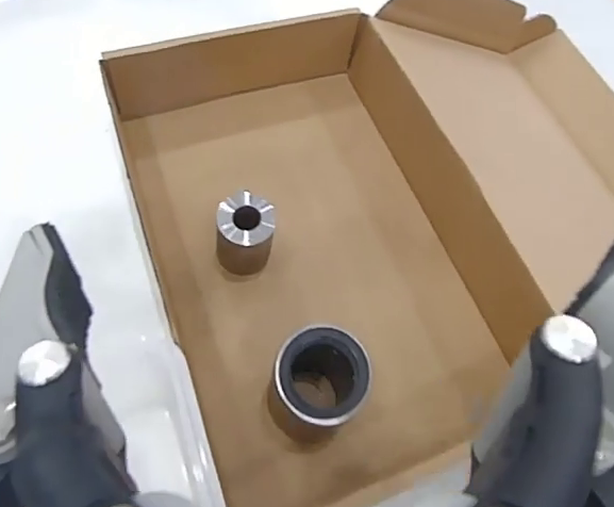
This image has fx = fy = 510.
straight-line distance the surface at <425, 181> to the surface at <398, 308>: 99 mm
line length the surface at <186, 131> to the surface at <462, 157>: 215 mm
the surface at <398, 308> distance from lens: 359 mm
